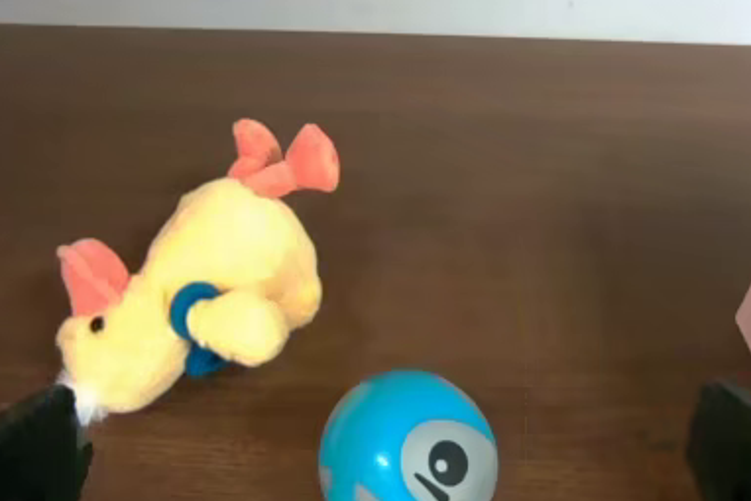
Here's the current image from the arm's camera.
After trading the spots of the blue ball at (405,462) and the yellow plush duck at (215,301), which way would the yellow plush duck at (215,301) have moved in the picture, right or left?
Right.

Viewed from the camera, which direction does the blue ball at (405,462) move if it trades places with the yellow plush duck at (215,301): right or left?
Left.

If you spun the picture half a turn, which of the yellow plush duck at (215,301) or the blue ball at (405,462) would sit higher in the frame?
The blue ball.

